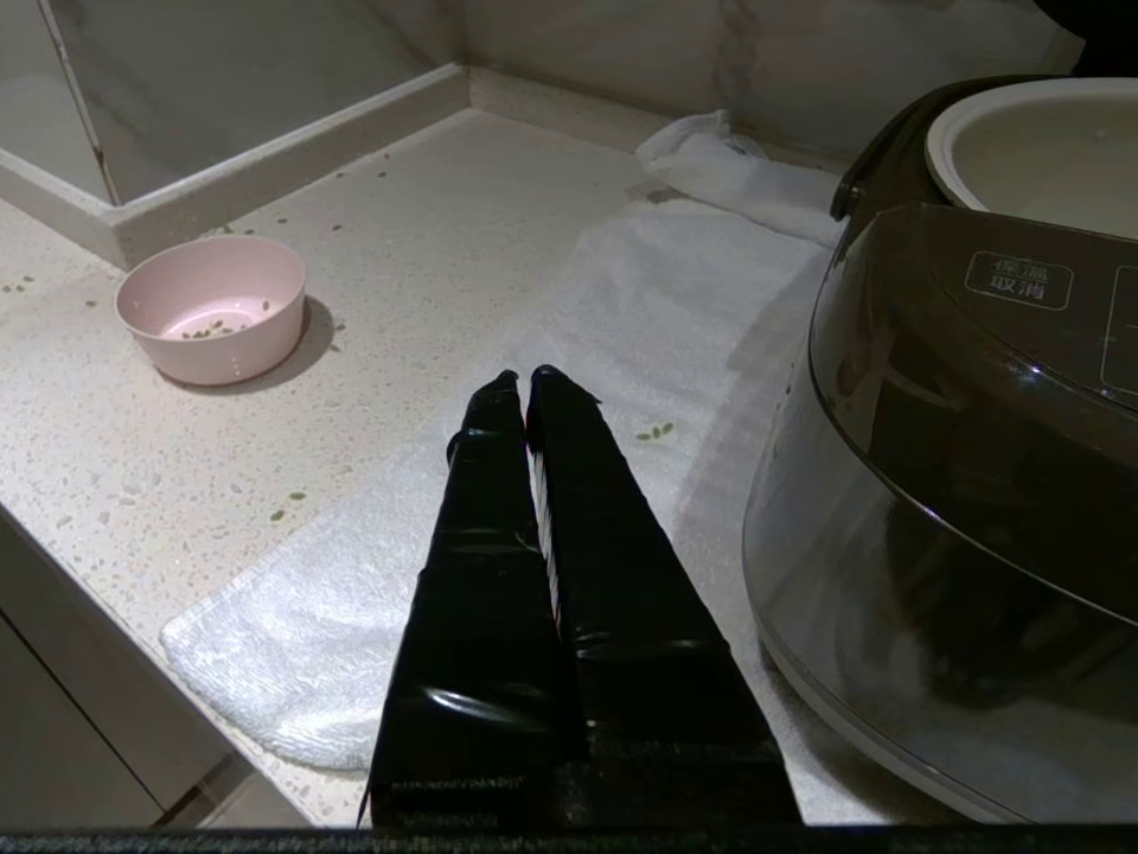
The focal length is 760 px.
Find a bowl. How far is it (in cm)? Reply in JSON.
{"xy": [213, 294], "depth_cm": 53.5}
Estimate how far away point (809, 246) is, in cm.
54.7
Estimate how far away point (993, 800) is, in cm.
23.0
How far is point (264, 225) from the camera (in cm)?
62.7
